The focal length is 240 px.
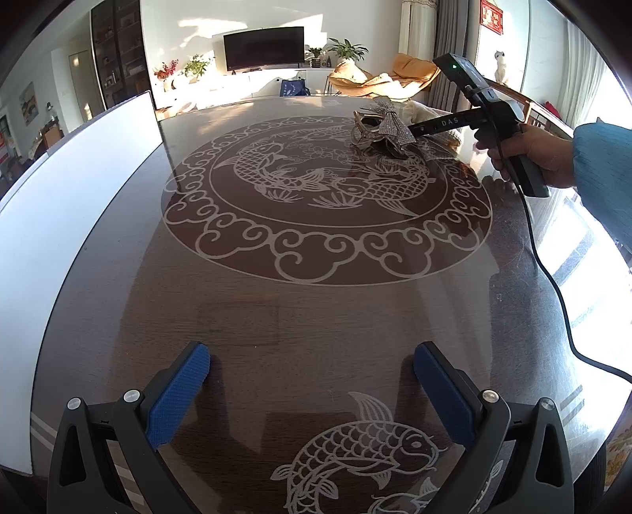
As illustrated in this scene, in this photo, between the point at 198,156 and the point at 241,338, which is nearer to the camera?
the point at 241,338

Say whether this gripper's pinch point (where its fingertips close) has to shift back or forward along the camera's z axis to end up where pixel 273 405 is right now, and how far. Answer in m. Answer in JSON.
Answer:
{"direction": "back", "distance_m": 0.032}

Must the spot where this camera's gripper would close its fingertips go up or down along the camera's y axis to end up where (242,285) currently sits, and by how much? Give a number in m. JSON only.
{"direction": "up", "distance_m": 0.028}

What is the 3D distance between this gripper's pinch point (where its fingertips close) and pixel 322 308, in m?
0.02

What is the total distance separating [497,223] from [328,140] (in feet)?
0.71

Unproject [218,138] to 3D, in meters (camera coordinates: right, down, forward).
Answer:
(-0.128, -0.190, 0.287)

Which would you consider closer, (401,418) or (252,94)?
(401,418)

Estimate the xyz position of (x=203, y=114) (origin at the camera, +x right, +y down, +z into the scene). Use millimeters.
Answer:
(-227, -341, 401)

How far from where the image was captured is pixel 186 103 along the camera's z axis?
203.2cm

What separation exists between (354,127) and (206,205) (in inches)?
8.72

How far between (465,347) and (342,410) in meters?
0.08

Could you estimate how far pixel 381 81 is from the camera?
3.990 ft

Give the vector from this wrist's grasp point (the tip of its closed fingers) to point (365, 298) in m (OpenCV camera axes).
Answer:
(0.031, -0.021, 0.002)

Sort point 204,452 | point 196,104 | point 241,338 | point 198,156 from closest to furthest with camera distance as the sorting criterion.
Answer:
1. point 204,452
2. point 241,338
3. point 198,156
4. point 196,104

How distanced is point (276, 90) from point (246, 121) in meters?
2.50

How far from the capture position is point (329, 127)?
0.30 meters

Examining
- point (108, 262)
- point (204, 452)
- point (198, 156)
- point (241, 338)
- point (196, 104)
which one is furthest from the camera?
point (196, 104)

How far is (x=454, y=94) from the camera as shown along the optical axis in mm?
1574

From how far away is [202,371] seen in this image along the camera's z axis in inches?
3.90

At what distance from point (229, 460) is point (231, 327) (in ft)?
0.23

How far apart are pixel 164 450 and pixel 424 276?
177 mm

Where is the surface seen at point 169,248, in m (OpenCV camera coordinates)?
(-0.104, -0.019, 0.158)

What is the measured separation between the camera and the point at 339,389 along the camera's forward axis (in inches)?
4.07

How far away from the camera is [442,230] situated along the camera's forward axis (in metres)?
0.17

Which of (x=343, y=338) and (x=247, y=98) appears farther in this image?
(x=247, y=98)

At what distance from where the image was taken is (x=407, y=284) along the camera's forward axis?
0.14 meters

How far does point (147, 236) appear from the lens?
0.17 meters
